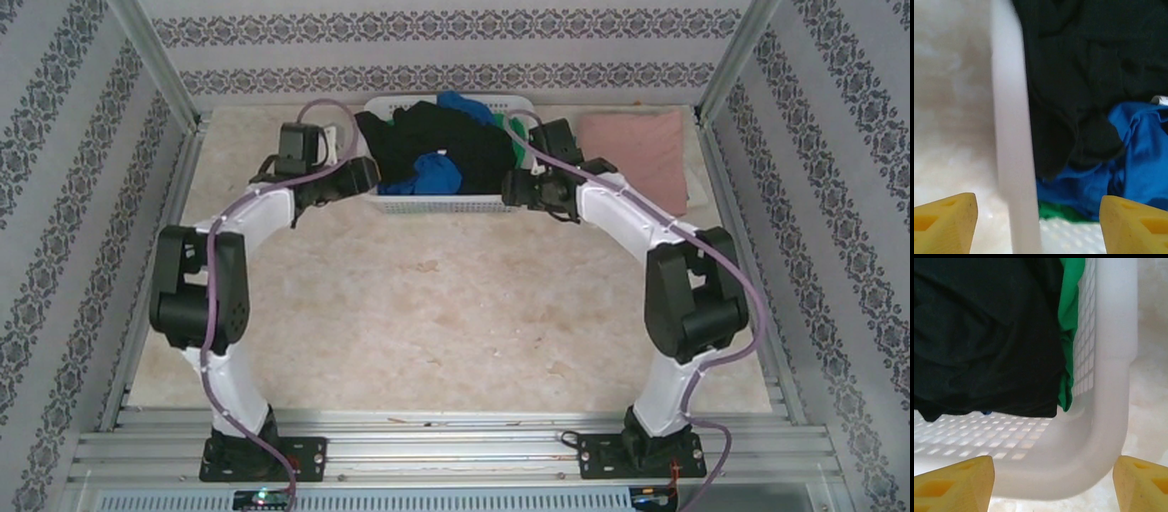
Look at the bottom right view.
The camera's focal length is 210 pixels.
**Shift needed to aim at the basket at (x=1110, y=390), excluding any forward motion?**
I'd say 0.025 m to the right and 0.031 m up.

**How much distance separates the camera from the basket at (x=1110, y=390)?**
Approximately 0.092 m.

